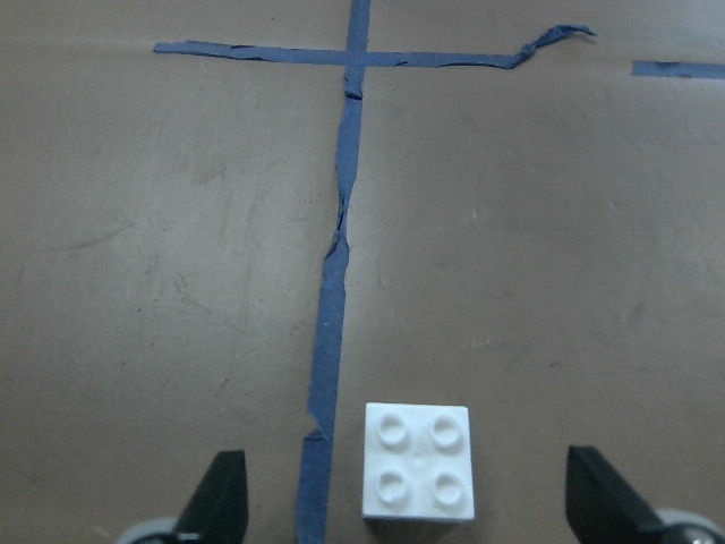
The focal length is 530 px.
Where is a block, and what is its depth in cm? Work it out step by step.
Pixel: (416, 475)
Edges: (418, 519), (421, 405)
Size in the image = √((421 - 418)² + (519 - 405)²) = 114 px
Real size ≈ 3.2 cm
Depth = focal length × real size / size in the image = 530 × 3.2 / 114 = 14.9 cm
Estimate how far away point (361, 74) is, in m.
0.255
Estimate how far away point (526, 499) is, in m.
0.168
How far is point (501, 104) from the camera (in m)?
0.245
